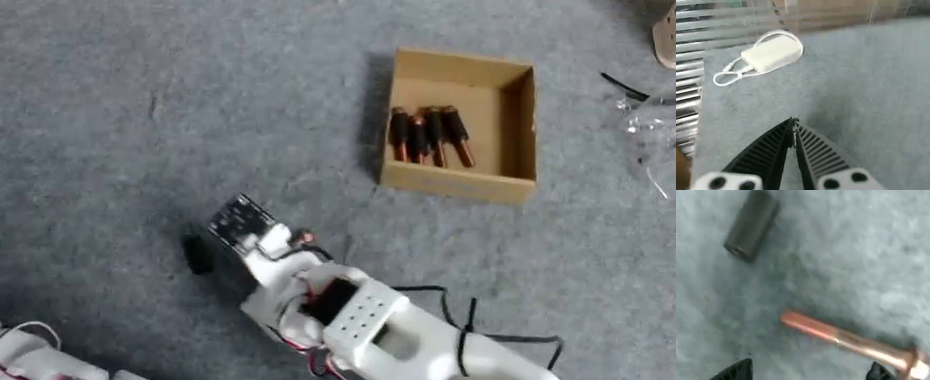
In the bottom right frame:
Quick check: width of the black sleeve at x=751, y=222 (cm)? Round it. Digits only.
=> 2
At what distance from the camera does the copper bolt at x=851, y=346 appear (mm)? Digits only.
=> 144
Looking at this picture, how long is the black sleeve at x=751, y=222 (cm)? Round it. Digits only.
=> 4
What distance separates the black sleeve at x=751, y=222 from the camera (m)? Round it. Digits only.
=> 0.15
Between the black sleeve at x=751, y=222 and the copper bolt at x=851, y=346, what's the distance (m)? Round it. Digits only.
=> 0.08
